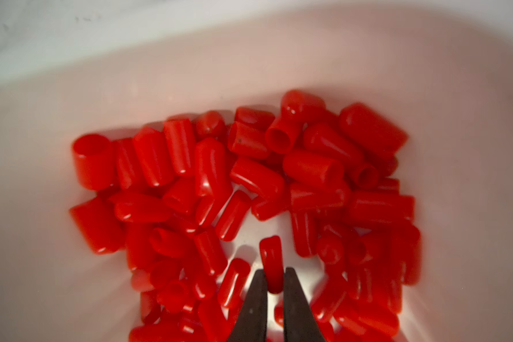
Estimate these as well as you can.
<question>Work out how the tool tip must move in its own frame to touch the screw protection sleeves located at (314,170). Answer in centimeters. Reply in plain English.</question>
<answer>I can touch the screw protection sleeves located at (314,170) with my fingertips by moving 1.5 cm to the right, 5.6 cm up and 0.1 cm forward.</answer>
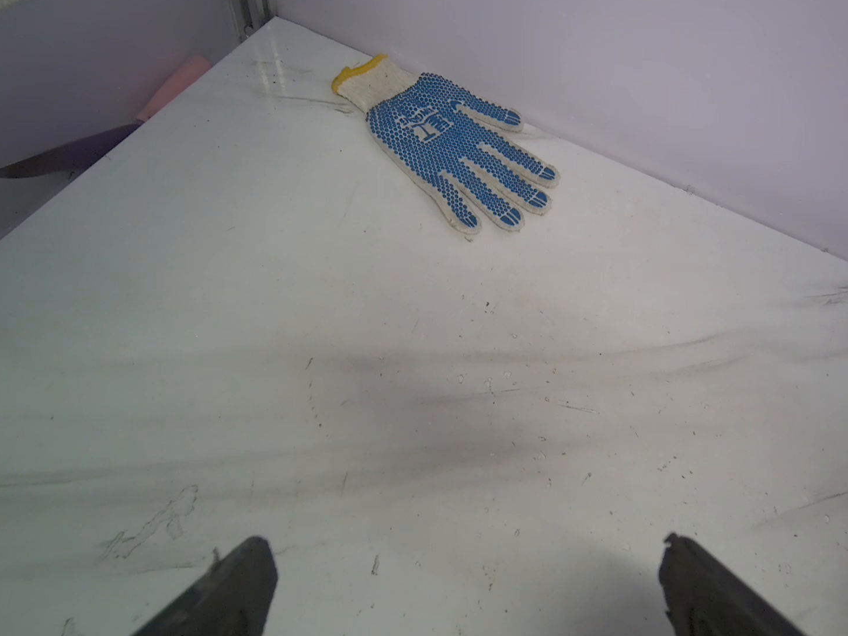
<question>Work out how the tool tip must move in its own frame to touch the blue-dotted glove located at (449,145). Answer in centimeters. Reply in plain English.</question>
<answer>I can touch the blue-dotted glove located at (449,145) with my fingertips by moving 2.4 cm to the left, 7.1 cm up and 33.7 cm forward.</answer>
